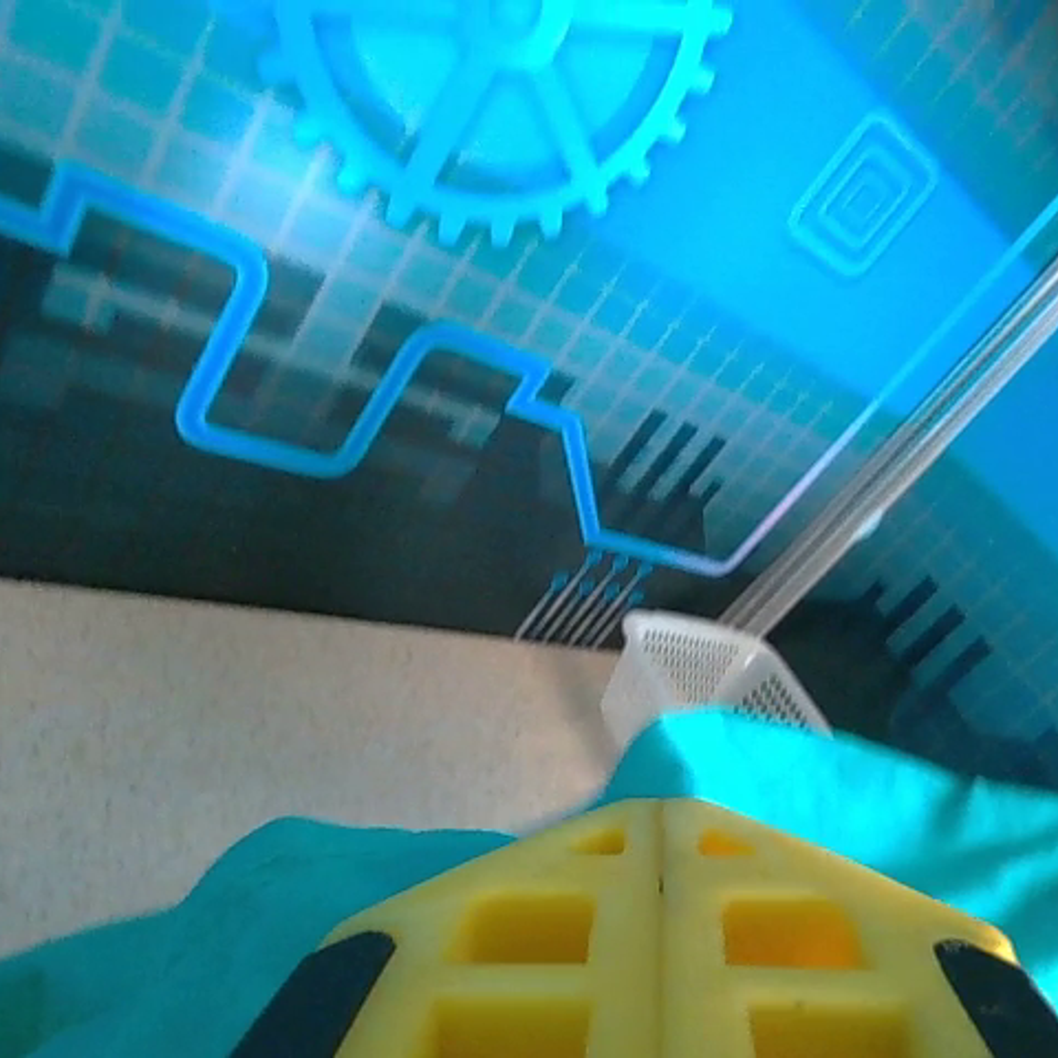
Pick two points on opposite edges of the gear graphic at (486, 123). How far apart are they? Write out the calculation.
True size ≈ 24.7 cm
Opposite edges: (296, 123), (682, 123)
Size in the image = 682 - 296 = 386 px
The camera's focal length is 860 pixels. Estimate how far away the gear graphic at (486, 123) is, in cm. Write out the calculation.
Depth = focal length × true size / size in the image = 860 × 24.7 / 386 = 55.0 cm
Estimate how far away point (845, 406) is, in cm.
86.8
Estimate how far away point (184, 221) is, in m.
0.486
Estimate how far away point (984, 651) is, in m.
0.854
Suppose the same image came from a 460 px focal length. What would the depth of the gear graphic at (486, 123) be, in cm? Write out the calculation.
Depth = focal length × true size / size in the image = 460 × 24.7 / 386 = 29.4 cm
